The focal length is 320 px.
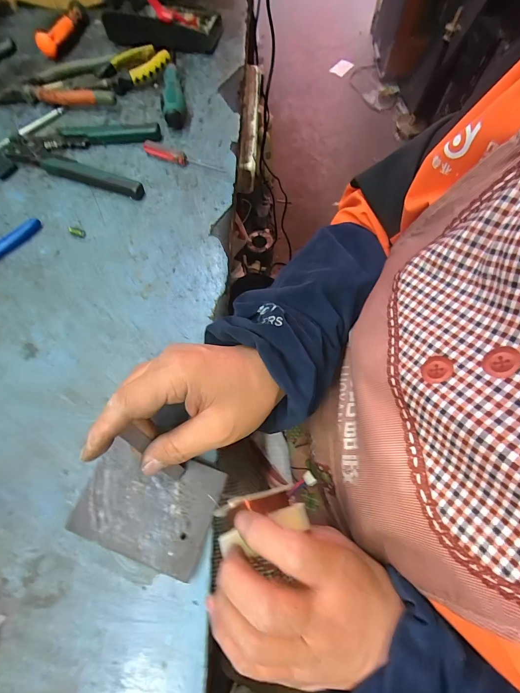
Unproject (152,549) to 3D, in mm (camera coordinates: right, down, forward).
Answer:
(-82, 154, 242)

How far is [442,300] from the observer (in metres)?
0.199

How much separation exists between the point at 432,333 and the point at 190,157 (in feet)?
1.211

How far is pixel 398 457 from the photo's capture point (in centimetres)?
19.7

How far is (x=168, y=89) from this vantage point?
417mm

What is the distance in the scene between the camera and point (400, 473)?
0.194 m

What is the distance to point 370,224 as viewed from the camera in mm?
320

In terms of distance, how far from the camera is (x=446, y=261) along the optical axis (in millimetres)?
200

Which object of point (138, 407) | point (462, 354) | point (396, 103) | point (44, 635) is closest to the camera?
point (462, 354)

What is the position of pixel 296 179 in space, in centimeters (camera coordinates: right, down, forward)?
(16.8, -77.4, 148.4)

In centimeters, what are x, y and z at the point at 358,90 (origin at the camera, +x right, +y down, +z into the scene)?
(58.1, -150.7, 188.5)

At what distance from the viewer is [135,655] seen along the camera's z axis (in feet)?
0.757

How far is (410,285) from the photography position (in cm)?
21.5

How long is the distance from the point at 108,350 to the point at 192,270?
0.388 ft

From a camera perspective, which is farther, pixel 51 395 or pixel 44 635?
pixel 51 395

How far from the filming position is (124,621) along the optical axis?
23.8 cm

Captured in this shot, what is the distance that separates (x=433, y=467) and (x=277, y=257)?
1.225 meters

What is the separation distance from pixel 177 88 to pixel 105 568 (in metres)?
0.541

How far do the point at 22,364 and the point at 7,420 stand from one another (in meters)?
0.054

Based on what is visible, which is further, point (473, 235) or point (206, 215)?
point (206, 215)

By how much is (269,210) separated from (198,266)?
3.627ft

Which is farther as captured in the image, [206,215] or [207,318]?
[206,215]

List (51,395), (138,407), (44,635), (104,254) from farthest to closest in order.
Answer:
(104,254)
(51,395)
(44,635)
(138,407)
